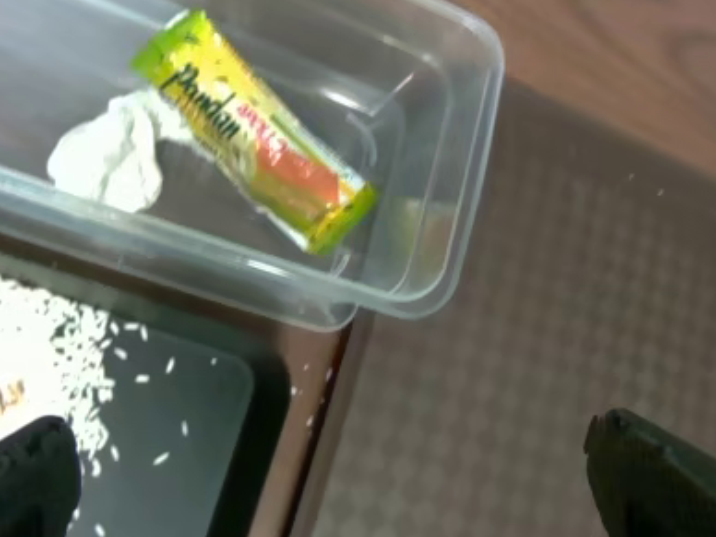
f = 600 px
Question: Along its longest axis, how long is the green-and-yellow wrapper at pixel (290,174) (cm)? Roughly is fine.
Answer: Maybe 13cm.

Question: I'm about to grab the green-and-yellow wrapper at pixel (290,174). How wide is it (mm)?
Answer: My estimate is 45mm.

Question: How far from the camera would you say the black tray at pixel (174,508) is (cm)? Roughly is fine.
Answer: About 28cm from the camera.

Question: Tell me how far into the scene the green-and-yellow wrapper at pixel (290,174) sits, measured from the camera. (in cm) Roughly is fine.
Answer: 31cm from the camera.

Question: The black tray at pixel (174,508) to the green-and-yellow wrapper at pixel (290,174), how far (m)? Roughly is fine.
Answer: They're about 0.17m apart.

